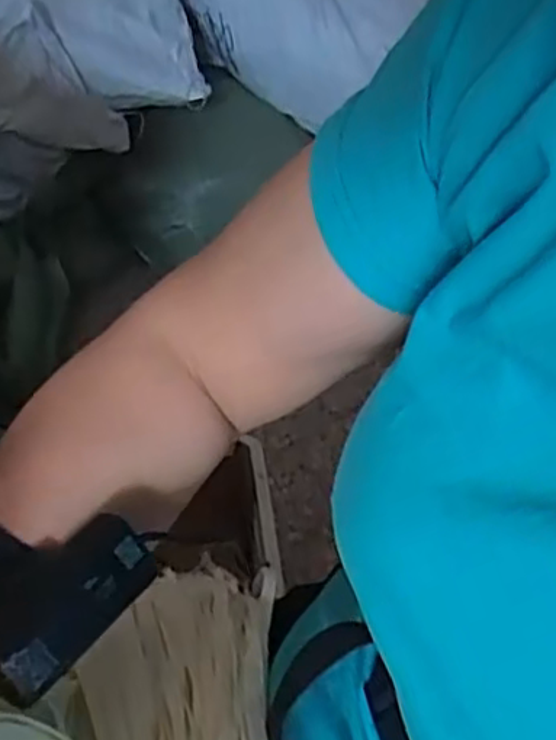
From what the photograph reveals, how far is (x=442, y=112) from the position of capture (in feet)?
0.838

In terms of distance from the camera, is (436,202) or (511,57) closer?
(511,57)

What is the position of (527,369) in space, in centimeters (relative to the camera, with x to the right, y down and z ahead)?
(6.8, 0.0, 22.8)

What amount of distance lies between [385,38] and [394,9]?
0.154ft

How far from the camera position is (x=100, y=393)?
36.6 cm

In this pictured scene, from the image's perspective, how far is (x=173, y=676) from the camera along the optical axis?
0.400 meters

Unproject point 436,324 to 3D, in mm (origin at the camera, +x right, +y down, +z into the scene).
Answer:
(49, -14, 264)

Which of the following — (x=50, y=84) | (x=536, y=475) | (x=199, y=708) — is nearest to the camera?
(x=536, y=475)

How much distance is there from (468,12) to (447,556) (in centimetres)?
15.9

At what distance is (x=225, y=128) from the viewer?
1370 millimetres

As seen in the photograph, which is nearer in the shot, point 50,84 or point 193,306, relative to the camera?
point 193,306

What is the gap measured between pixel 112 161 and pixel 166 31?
0.673 ft

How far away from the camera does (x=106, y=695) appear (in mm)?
384

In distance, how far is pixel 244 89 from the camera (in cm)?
136.6

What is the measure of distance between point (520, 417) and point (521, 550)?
36mm

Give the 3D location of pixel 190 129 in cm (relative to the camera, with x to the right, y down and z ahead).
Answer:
(-13.3, -37.2, 133.9)

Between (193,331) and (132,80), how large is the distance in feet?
3.245

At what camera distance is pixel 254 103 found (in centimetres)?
137.8

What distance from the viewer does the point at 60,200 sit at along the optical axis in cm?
131.6

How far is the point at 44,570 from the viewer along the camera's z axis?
1.029ft

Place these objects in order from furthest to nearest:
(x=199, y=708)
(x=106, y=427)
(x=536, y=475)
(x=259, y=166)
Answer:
1. (x=259, y=166)
2. (x=199, y=708)
3. (x=106, y=427)
4. (x=536, y=475)

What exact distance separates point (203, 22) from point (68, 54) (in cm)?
29.0

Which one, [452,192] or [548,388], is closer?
[548,388]
